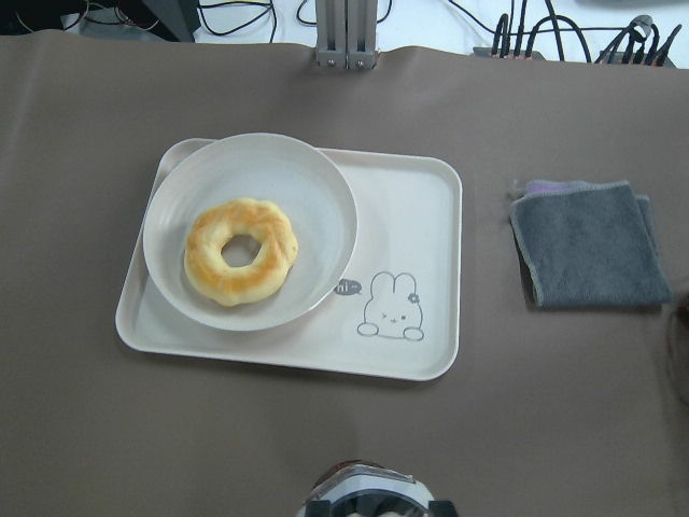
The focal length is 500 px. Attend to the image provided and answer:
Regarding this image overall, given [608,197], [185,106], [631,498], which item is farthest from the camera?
[185,106]

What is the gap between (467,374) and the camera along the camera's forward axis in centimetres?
43.6

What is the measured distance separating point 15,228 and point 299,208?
282 millimetres

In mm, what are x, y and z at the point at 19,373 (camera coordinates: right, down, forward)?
(-287, 99, 440)

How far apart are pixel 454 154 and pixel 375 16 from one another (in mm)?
160

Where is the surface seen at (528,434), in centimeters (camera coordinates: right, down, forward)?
(15.2, 14.4, 41.6)

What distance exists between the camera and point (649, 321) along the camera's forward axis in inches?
17.82

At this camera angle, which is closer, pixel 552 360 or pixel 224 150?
pixel 552 360

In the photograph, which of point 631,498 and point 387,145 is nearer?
point 631,498

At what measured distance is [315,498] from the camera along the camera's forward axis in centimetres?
24.2

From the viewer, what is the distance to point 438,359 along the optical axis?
438mm

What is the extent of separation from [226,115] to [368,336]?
0.288 metres

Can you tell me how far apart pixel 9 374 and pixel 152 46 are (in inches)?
15.18

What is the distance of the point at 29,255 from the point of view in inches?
19.02

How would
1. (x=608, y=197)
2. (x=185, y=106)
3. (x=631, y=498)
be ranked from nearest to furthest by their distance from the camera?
(x=631, y=498), (x=608, y=197), (x=185, y=106)

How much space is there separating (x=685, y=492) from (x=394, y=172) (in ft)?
1.222

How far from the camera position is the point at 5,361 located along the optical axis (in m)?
0.444

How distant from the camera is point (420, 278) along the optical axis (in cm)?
46.9

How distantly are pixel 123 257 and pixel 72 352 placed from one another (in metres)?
0.097

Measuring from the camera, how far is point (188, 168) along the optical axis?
1.627 ft

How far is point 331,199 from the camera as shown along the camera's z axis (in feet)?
1.618

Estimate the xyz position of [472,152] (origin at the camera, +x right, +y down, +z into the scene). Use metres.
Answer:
(0.133, -0.114, 0.524)
